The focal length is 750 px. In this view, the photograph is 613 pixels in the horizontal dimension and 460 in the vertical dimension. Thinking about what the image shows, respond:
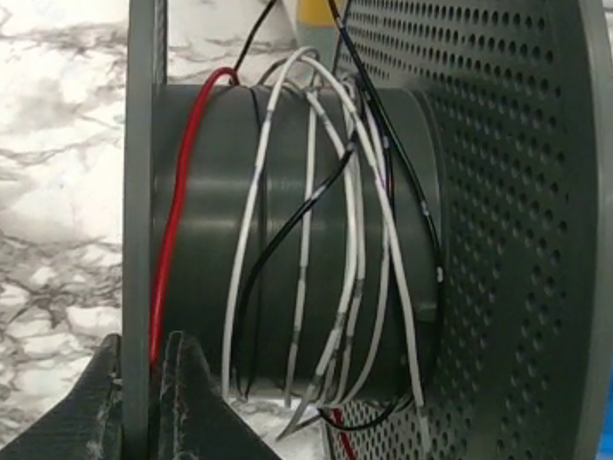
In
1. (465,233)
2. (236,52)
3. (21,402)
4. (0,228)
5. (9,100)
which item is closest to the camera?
(465,233)

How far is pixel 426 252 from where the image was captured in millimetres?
159

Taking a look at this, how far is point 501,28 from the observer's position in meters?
0.14

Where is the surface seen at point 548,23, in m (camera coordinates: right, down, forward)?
(0.038, -0.033, 0.126)

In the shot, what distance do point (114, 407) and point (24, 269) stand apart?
39.4 cm

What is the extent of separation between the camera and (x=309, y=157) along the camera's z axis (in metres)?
0.16

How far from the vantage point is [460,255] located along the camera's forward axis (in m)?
0.15

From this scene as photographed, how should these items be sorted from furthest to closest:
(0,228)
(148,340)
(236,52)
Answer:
(236,52) → (0,228) → (148,340)

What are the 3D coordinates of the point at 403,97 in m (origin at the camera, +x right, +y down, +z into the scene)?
(0.022, -0.031, 0.179)

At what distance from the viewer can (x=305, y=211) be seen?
15.7cm

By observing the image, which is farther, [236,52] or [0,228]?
[236,52]

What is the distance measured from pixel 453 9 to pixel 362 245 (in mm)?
53

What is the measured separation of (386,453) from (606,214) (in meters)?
0.09

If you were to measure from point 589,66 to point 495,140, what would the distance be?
0.03 metres

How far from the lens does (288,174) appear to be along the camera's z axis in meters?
0.16

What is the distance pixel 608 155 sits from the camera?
0.11m

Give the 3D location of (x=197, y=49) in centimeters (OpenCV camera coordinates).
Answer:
(-9.2, -14.9, 61.6)

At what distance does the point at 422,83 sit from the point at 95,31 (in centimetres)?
48.5

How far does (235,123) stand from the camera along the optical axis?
0.540 ft

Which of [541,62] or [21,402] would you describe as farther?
[21,402]

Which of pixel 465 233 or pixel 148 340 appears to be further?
pixel 465 233

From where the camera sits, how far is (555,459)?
0.386 ft
